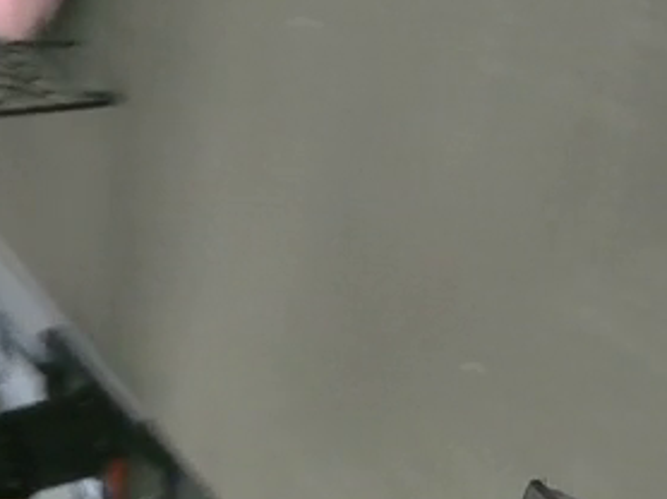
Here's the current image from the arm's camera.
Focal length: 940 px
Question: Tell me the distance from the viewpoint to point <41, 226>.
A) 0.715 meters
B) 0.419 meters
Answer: A

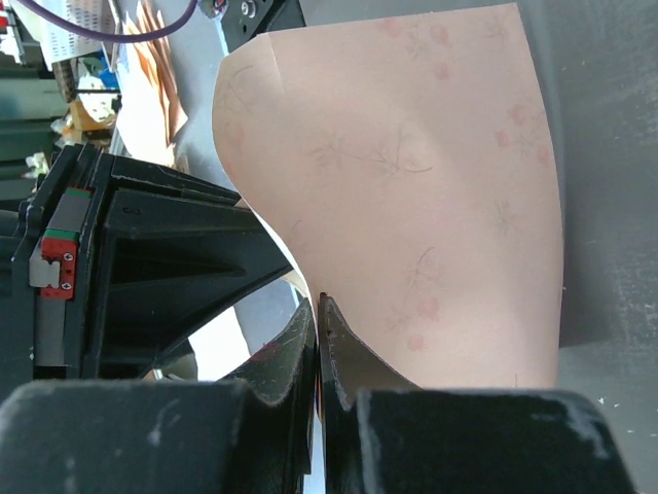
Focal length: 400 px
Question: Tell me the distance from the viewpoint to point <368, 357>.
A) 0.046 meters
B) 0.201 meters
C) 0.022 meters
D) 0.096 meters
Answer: D

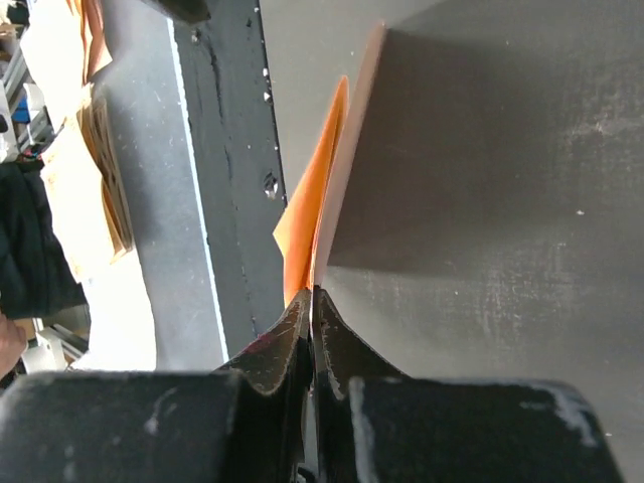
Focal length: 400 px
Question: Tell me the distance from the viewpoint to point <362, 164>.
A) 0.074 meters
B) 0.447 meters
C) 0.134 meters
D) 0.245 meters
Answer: D

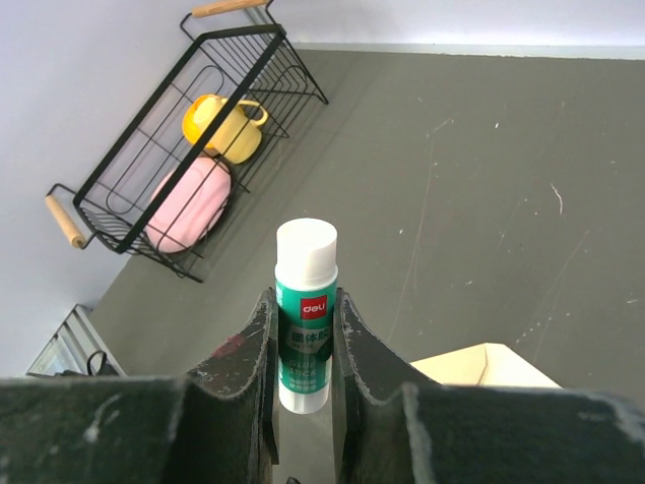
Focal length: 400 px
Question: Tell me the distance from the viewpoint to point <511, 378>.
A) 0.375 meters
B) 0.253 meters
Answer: A

